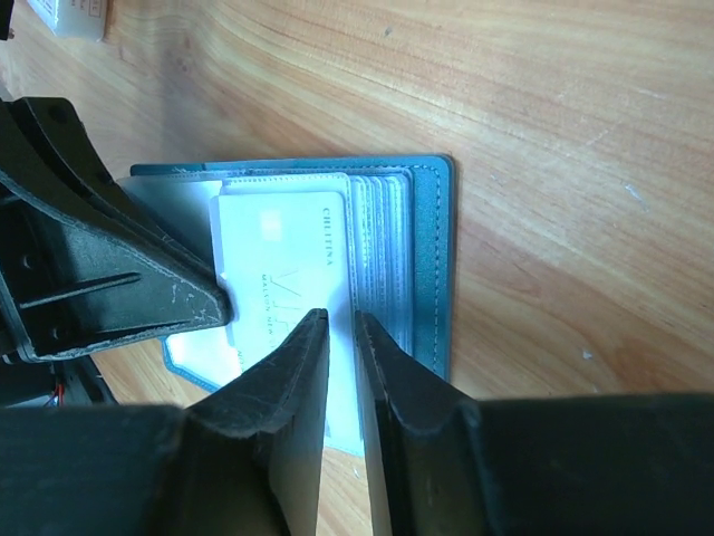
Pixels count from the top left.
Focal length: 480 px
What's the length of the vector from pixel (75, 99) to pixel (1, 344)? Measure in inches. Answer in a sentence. Measured point to point, pixel (75, 99) and pixel (1, 344) are 8.9 in apart.
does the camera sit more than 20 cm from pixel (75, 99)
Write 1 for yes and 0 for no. 1
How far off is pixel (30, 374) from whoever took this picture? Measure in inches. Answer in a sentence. Pixel (30, 374) lies at roughly 16.3 in from the camera.
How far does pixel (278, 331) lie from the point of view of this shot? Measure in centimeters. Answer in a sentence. Pixel (278, 331) has a depth from the camera of 16.6 cm.
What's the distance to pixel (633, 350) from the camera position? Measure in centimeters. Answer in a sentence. From the viewpoint of this photo, pixel (633, 350) is 11.1 cm away.
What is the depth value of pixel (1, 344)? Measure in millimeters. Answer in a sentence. The distance from the camera to pixel (1, 344) is 178 mm.
